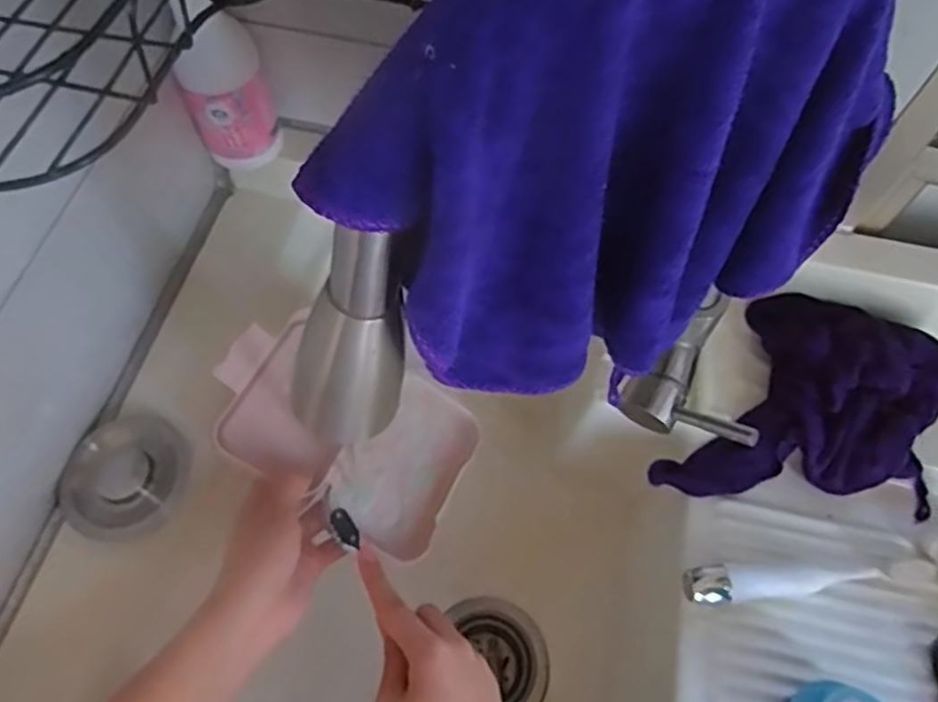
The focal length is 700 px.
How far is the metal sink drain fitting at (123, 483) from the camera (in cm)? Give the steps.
Opposite edges: (61, 475), (189, 475)
Real size: about 8.9 cm
Size in pixels = 189 - 61 = 128 px
Depth = focal length * real size / size in pixels = 700 * 8.9 / 128 = 48.7 cm
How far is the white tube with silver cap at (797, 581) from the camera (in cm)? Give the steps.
Opposite edges: (682, 588), (883, 571)
Real size: about 13.9 cm
Size in pixels = sqrt((883 - 682)^2 + (588 - 571)^2) = 202 px
Depth = focal length * real size / size in pixels = 700 * 13.9 / 202 = 48.2 cm
